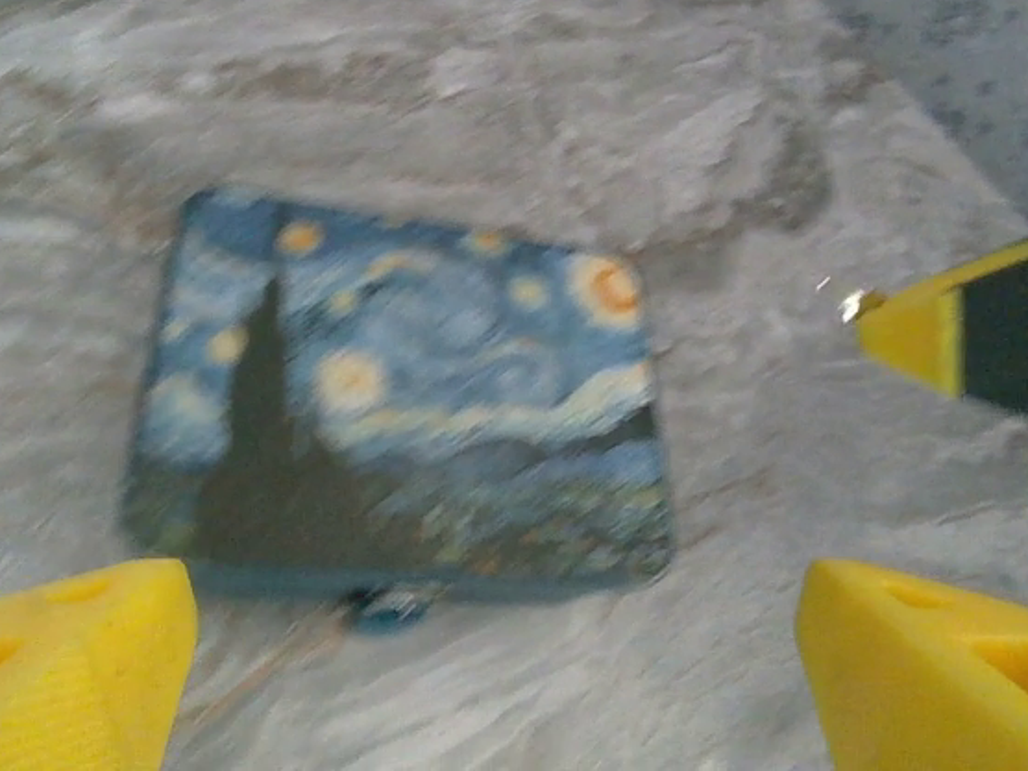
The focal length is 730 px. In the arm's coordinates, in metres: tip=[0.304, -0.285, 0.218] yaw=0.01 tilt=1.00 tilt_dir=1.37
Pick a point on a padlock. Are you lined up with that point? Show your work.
Padlock: at (381, 609)
Going straight down, the gripper lands at: (320, 691)
Offset right in the image ≈ 0.016 m
Offset up in the image ≈ 0.026 m
Image right, in the arm's axes = (cos(yaw), sin(yaw)) = (cos(0.01), sin(0.01)) = (1.000, 0.010)
Image up, in the arm's axes = (-sin(yaw), cos(yaw)) = (-0.010, 1.000)
Move = offset right · image right + offset up · image up = 0.016 · (1.000, 0.010) + 0.026 · (-0.010, 1.000) = (0.016, 0.026) m
Goal = tip + move = (0.304, -0.285) + (0.016, 0.026) = (0.320, -0.259) m
Length of the move = √(0.016² + 0.026²) = 0.031 m
Lined up (within 0.02 m)? 0.031 ≥ 0.02, so no
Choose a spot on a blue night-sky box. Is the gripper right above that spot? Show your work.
Blue night-sky box: at (402, 391)
Going straight down, the gripper lands at: (320, 691)
Offset right in the image ≈ 0.009 m
Offset up in the image ≈ 0.086 m
Image right, in the arm's axes = (cos(yaw), sin(yaw)) = (cos(0.01), sin(0.01)) = (1.000, 0.010)
Image up, in the arm's axes = (-sin(yaw), cos(yaw)) = (-0.010, 1.000)
Move = offset right · image right + offset up · image up = 0.009 · (1.000, 0.010) + 0.086 · (-0.010, 1.000) = (0.008, 0.086) m
Goal = tip + move = (0.304, -0.285) + (0.008, 0.086) = (0.312, -0.199) m
Length of the move = √(0.008² + 0.086²) = 0.086 m
Lined up (within 0.02 m)? 0.086 ≥ 0.02, so no
